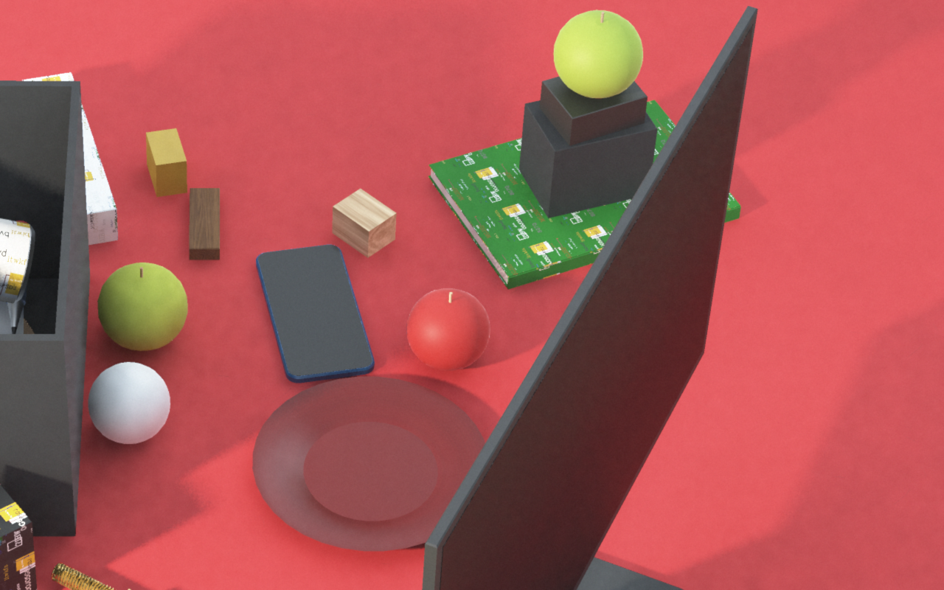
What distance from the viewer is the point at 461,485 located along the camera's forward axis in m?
1.77

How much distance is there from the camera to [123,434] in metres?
2.35

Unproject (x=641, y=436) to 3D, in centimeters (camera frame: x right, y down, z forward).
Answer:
(13.0, 10.9, 223.0)

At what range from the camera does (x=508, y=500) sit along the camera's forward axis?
186.9 cm

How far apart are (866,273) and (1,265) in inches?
30.29

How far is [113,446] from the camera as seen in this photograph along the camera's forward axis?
2.38 meters

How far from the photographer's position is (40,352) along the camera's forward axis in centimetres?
216.0

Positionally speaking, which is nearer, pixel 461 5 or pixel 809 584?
pixel 809 584

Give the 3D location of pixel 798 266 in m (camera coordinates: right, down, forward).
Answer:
(0.290, -0.025, 2.579)

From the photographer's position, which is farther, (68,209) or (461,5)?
(461,5)

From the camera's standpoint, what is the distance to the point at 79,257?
2354mm

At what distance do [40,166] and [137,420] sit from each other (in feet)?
0.79

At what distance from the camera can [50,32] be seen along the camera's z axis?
2.76 meters

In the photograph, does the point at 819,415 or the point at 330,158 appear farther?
the point at 330,158

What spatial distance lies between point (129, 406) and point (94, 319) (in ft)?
0.56

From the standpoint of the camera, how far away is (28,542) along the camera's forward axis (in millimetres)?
2202

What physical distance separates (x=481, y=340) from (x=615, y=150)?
0.24 metres
